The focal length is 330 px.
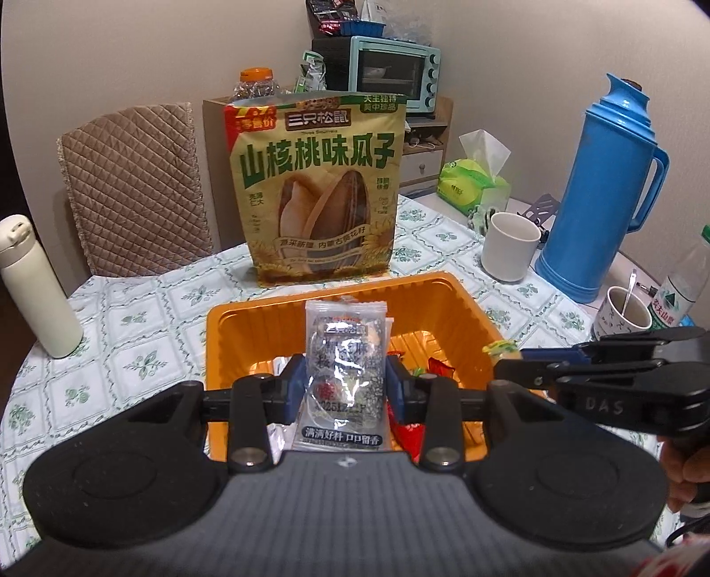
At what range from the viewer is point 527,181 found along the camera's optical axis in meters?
1.067

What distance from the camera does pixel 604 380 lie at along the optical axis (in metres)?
0.115

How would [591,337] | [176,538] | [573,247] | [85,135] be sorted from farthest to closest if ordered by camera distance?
[85,135], [573,247], [591,337], [176,538]

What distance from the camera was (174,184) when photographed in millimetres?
891

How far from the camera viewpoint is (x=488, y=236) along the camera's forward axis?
18.46 inches

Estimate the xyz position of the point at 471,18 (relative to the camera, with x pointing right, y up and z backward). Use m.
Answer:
(0.484, 1.019, -0.915)

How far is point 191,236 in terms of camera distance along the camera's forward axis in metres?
1.000

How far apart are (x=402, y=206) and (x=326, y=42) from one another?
82.4cm

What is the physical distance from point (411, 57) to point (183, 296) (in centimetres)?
118.4

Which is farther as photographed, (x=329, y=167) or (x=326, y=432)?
(x=329, y=167)

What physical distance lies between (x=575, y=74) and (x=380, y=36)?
0.683 metres

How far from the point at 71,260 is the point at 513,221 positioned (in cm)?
141.7

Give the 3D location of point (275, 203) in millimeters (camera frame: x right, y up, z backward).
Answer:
(-81, 88, -362)

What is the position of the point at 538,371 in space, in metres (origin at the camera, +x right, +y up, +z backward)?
(0.114, -0.054, -0.168)

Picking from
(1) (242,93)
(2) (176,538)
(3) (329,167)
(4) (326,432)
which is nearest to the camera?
(2) (176,538)

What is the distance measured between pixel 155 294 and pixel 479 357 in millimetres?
424

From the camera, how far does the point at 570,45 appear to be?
67.1cm

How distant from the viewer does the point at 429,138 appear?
130.9 cm

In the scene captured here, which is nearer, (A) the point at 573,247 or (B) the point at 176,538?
(B) the point at 176,538

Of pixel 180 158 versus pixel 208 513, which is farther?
pixel 180 158

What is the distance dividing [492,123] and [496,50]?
300 mm

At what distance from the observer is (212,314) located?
0.308 meters

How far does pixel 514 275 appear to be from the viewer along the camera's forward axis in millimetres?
463
